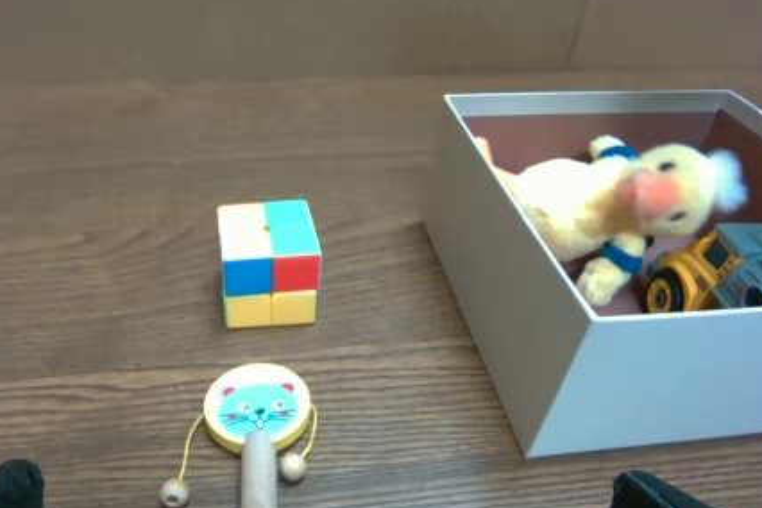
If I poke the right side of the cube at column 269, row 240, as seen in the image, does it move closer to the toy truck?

No

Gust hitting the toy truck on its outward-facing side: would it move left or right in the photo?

Left

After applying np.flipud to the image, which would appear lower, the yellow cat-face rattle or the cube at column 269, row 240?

The cube

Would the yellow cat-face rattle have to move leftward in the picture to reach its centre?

No

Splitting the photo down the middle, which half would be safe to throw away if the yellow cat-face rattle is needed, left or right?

Right

